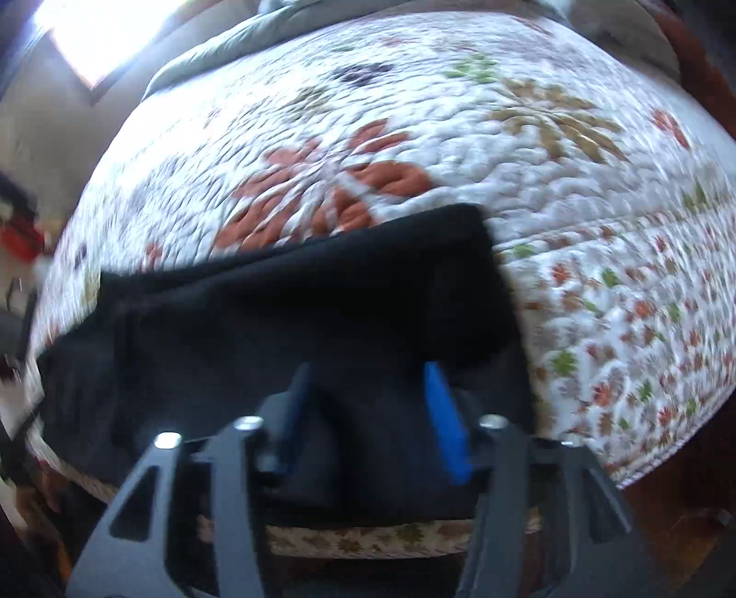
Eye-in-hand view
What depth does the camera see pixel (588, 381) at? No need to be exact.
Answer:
0.10 meters
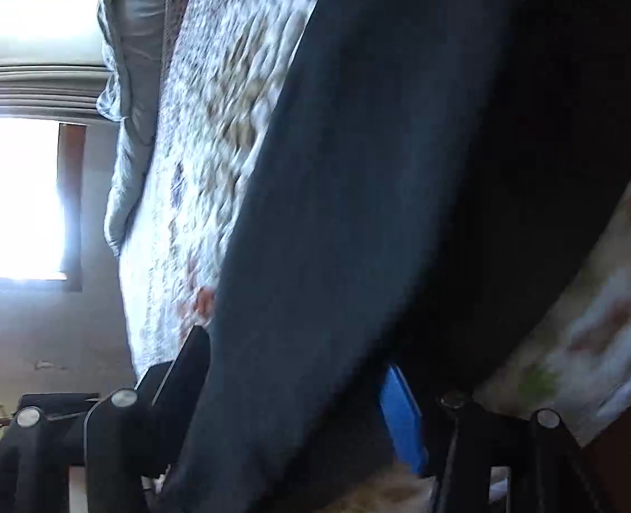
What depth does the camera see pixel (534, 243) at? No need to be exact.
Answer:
0.08 meters
